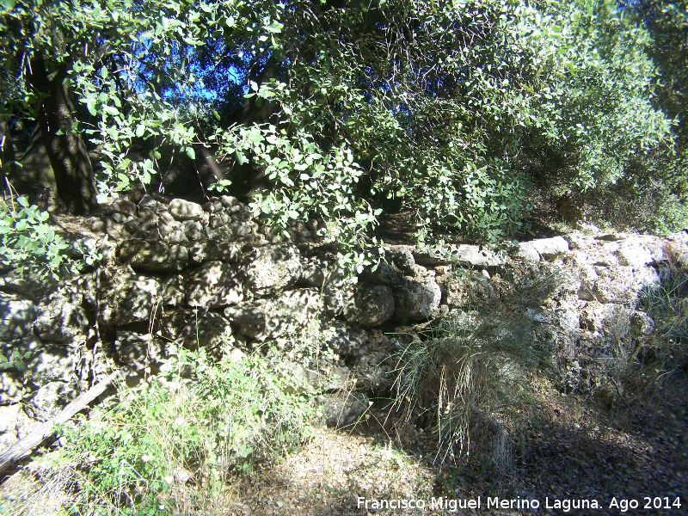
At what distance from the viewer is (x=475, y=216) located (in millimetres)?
3461

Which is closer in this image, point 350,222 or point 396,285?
point 350,222

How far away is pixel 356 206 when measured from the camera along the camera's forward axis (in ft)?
10.5

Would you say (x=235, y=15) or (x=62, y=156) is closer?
(x=235, y=15)

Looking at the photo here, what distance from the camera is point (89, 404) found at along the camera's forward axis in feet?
9.55

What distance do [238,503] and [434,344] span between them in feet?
5.44

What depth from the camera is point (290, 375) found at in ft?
10.1

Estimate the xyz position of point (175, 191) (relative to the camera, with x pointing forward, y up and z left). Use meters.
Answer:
(4.72, 0.72, 1.81)

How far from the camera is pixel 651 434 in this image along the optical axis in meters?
3.48

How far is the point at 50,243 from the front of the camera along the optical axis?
2.45 m

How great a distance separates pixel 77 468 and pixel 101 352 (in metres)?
0.82

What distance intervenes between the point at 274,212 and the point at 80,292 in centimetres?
150

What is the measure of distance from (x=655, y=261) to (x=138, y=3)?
564 cm

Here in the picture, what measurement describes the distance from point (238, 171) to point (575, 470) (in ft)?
13.8

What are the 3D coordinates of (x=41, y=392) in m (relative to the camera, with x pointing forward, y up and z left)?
(2.81, -0.86, 1.94)

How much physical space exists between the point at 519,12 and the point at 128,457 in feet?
13.0

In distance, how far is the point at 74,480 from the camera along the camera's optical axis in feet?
7.64

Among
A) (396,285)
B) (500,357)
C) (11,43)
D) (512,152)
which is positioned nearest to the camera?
(11,43)

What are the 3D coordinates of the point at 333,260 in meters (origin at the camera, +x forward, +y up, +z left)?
(3.72, -0.02, 0.09)

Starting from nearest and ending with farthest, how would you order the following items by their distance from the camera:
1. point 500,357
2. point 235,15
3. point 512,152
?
point 235,15, point 500,357, point 512,152

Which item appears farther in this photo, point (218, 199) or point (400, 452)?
point (218, 199)

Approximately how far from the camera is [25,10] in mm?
2102

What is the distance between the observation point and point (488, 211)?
11.5 ft
